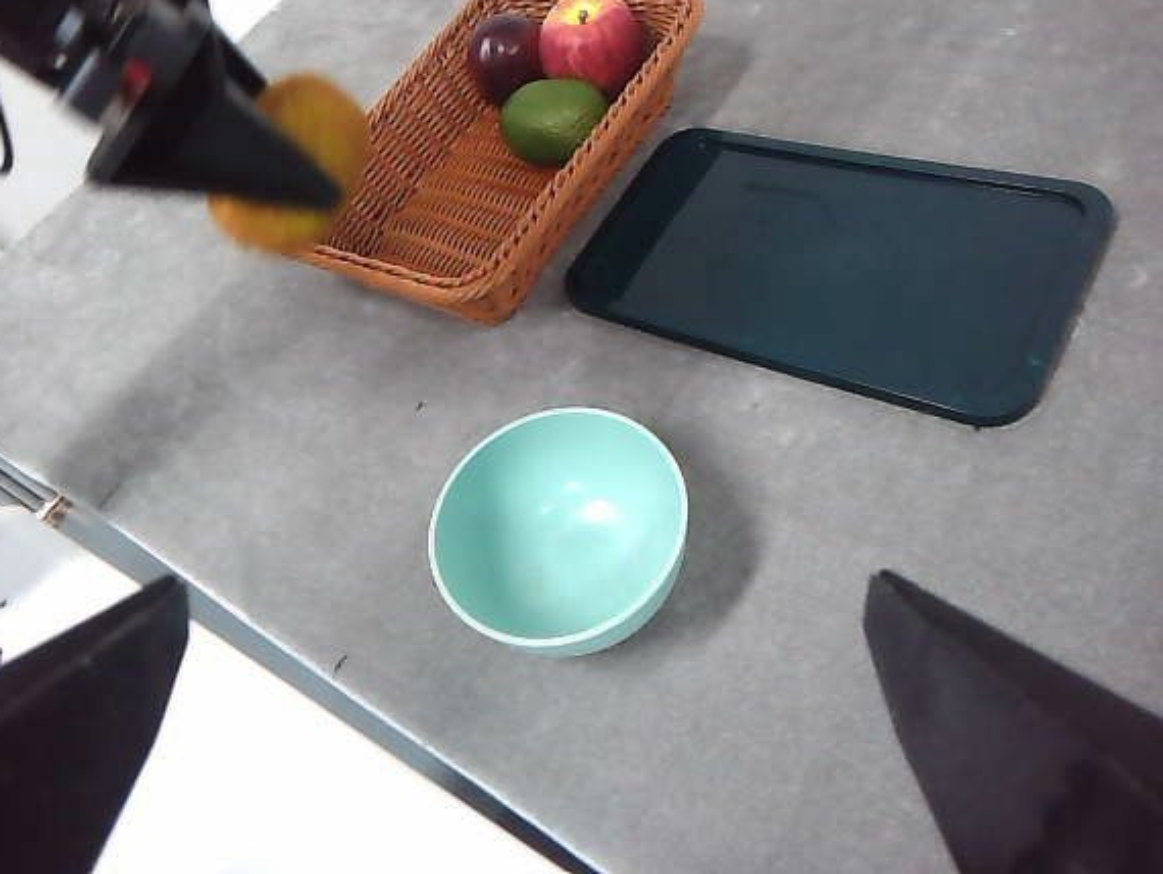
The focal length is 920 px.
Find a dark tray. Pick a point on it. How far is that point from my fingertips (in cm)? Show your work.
Where the fingertips would meet: at (533, 602), depth ~ 12.3 cm
Dark tray: at (841, 268), depth ~ 51.1 cm
Forward = object depth - fingertip depth = 51.1 - 12.3 = 38.8 cm
Right of the fingertips ~ 17.3 cm
Down from the fingertips ~ -9.2 cm
Total distance = sqrt(forward**2 + right**2 + down**2) = sqrt(38.8**2 + 17.3**2 + (-9.2)**2) = 43.5 cm
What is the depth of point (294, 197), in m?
0.39
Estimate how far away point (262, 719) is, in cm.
46.1
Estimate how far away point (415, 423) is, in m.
0.54
